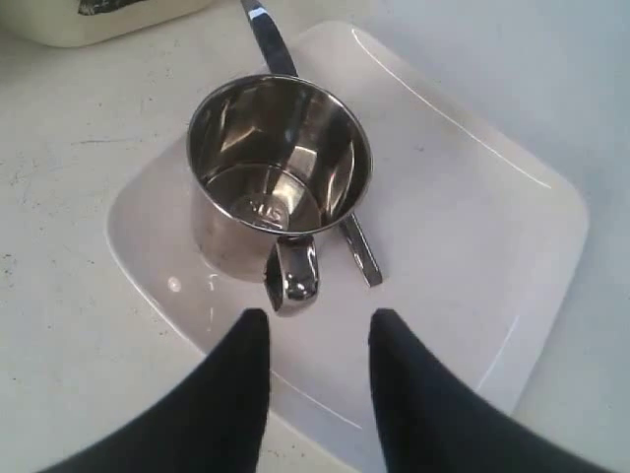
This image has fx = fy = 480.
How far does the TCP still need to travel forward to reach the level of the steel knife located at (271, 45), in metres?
About 0.25 metres along the axis.
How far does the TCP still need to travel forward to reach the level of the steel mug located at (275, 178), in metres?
About 0.17 metres along the axis.
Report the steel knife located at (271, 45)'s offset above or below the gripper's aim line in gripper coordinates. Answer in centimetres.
The up/down move of the end effector in its own frame that lines it up with the steel knife located at (271, 45) is 6 centimetres up.
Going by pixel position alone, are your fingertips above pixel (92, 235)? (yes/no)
No.
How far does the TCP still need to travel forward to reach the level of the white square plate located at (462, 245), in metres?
About 0.18 metres along the axis.
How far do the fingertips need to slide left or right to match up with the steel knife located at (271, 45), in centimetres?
For the steel knife located at (271, 45): 3 centimetres left.
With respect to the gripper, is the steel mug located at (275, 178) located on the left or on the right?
That's left.
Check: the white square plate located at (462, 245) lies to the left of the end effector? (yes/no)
No.
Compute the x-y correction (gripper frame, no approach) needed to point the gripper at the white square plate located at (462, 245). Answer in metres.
The in-plane displacement from the gripper axis to the white square plate located at (462, 245) amounts to 0.09 metres right and 0.05 metres down.
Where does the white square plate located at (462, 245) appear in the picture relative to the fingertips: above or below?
The white square plate located at (462, 245) appears above the fingertips in the picture.
